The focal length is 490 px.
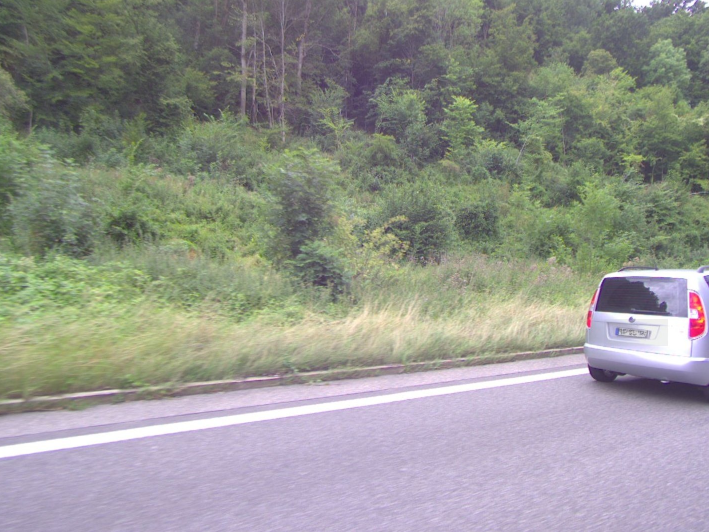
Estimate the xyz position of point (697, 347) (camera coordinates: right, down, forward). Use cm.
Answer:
(391, 90, 566)

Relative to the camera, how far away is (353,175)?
44.7m

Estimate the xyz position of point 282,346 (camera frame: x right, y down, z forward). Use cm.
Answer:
(-105, 112, 709)

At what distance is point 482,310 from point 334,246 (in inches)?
172

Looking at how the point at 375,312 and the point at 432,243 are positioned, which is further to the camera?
the point at 432,243

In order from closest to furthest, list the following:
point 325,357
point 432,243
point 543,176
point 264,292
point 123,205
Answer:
point 325,357, point 264,292, point 123,205, point 432,243, point 543,176

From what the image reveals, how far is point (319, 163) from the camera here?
1285 centimetres

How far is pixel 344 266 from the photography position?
11.8 meters

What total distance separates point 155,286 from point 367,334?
473cm

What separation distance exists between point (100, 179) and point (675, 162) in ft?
194

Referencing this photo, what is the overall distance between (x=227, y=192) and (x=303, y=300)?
59.5ft

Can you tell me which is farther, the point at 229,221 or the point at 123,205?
the point at 229,221

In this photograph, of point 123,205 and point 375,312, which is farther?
point 123,205

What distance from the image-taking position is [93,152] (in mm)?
32131

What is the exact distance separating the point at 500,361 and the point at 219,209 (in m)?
19.9

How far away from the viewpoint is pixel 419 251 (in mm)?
27589

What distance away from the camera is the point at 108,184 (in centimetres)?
2473

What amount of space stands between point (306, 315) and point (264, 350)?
2541 millimetres

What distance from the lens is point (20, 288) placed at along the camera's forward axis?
8305 millimetres

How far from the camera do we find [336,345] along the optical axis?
749cm

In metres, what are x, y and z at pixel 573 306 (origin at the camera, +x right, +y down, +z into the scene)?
(2.55, 0.45, 5.76)

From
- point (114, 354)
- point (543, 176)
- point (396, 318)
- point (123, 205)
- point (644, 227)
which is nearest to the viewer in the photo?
point (114, 354)

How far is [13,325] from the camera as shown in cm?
640
